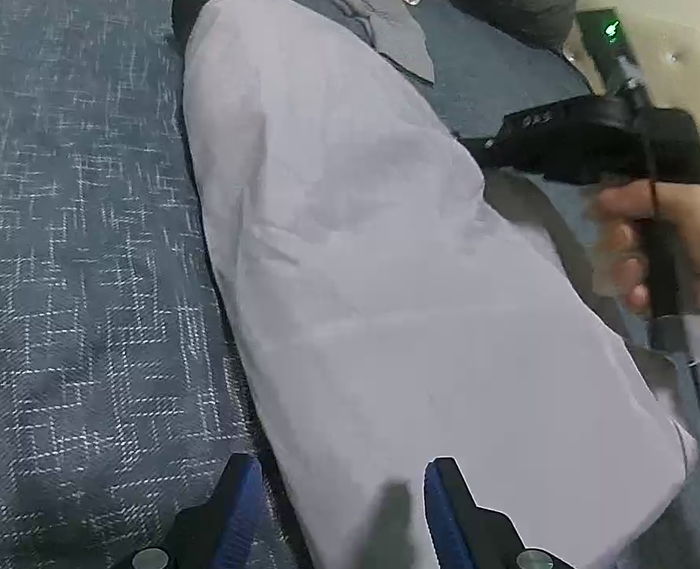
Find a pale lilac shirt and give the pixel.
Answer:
[385, 290]

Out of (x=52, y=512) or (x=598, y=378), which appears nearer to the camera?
(x=52, y=512)

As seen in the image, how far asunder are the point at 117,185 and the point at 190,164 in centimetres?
4.5

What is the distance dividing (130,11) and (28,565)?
1.128ft

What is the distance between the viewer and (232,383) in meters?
0.19

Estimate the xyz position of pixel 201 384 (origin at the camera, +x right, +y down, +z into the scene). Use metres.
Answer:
(-0.059, 0.039, 0.184)

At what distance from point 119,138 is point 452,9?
0.79 meters

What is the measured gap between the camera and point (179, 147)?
24.2cm

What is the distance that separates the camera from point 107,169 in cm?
20.7

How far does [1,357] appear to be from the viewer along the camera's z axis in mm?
137

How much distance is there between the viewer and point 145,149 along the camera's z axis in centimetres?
22.7

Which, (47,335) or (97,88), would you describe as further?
(97,88)

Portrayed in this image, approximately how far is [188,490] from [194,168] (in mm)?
143

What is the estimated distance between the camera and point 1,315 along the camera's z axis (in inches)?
5.64

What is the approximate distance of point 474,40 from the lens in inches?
28.30

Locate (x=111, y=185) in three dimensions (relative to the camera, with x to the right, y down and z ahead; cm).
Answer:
(-10.9, -4.8, 20.4)

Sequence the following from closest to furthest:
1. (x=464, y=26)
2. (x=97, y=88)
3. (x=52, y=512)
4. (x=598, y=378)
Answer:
(x=52, y=512) → (x=598, y=378) → (x=97, y=88) → (x=464, y=26)

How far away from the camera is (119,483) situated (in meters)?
0.14
